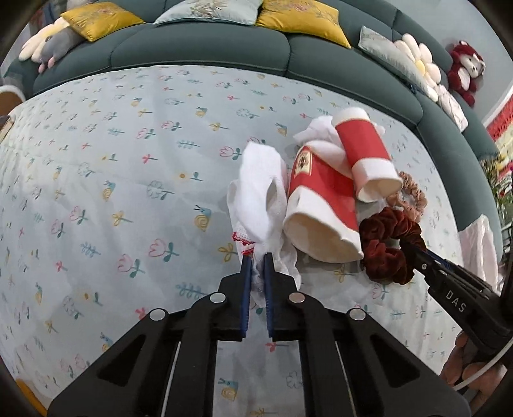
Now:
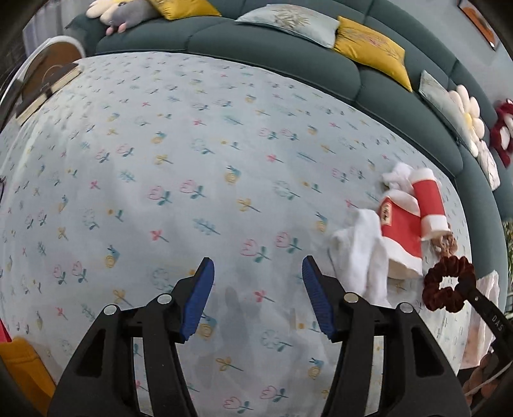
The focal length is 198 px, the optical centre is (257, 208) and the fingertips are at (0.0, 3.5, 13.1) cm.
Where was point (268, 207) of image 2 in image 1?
[140, 214]
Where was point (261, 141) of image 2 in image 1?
[138, 144]
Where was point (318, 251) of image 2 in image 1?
[197, 254]
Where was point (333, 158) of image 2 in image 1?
[224, 136]
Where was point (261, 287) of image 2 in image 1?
[142, 304]
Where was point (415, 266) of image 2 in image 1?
[350, 235]
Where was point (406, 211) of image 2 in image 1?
[325, 163]
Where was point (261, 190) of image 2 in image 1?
[133, 197]
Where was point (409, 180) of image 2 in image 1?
[331, 127]
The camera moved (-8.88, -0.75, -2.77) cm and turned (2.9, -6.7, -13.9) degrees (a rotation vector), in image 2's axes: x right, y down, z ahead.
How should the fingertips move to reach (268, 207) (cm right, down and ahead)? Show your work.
Match in image 1: (140, 214)
Lens distortion: too large to triangulate
Estimated depth ≈ 18.1 cm
Right of the camera = (x - centre x) * depth / focal length = (268 - 257) * 18.1 / 198 = 1.0 cm
Down from the camera = (y - centre y) * depth / focal length = (207 - 208) * 18.1 / 198 = -0.1 cm
From the fingertips = (right, down, depth) - fingertips = (1.0, -0.1, 18.1) - (0.0, 3.5, 13.1) = (1.0, -3.6, 5.0) cm
Is that point where the fingertips would close? no
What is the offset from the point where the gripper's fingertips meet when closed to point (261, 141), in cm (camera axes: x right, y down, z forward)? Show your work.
Match in image 1: (138, 144)
Lens distortion: too large to triangulate
Estimated depth ≈ 21.6 cm
Right of the camera ≈ 0.5 cm
Down from the camera ≈ -7.6 cm
From the fingertips = (right, down, depth) - fingertips = (0.5, -7.6, 21.6) - (0.0, 3.5, 13.1) = (0.5, -11.1, 8.5) cm
Is that point where the fingertips would close? no
